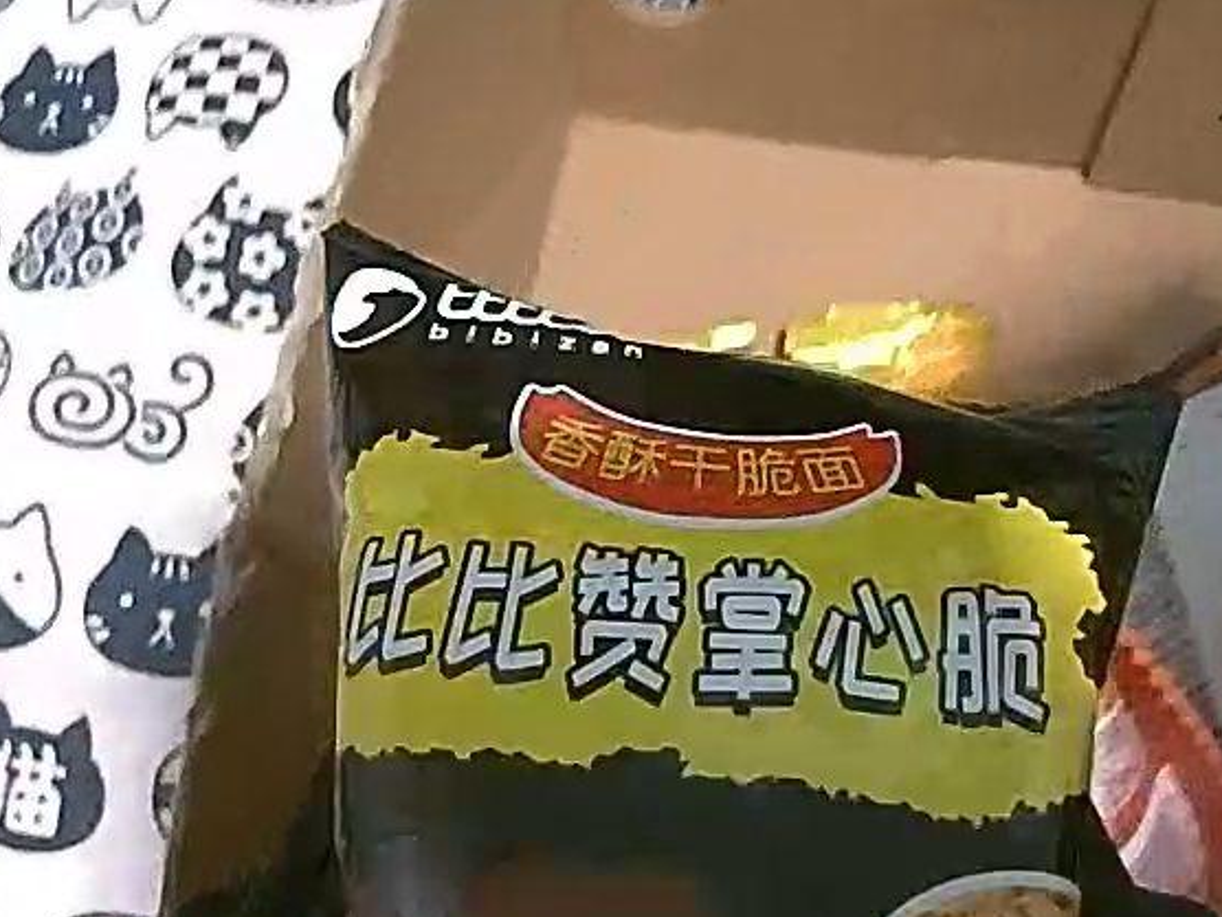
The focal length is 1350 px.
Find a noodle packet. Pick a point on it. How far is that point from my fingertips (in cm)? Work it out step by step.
Where the fingertips would meet: at (683, 773), depth ≈ 13.1 cm
Noodle packet: at (713, 663), depth ≈ 9.8 cm
Ahead = object depth - fingertip depth = 9.8 - 13.1 = -3.3 cm
Right of the fingertips ≈ 0.2 cm
Down from the fingertips ≈ -1.7 cm
Total distance = sqrt(ahead^2 + right^2 + down^2) = sqrt((-3.3)^2 + 0.2^2 + (-1.7)^2) = 3.7 cm
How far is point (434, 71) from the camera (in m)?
0.21
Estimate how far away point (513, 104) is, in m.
0.27
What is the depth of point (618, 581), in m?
0.10
